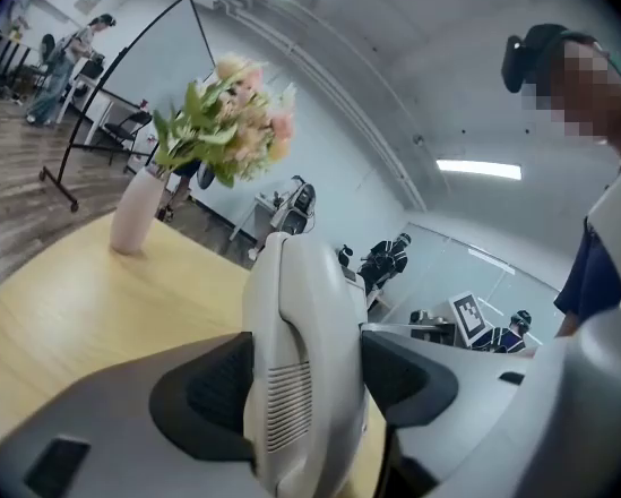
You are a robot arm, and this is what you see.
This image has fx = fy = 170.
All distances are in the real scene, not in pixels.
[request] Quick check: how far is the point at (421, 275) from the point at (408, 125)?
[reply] 287.6 centimetres
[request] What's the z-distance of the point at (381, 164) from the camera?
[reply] 336.5 centimetres
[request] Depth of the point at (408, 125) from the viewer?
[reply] 259.0 centimetres
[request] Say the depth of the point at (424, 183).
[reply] 365.9 centimetres
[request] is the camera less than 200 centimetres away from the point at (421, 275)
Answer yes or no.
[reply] No
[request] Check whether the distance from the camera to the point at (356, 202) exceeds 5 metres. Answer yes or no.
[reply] No
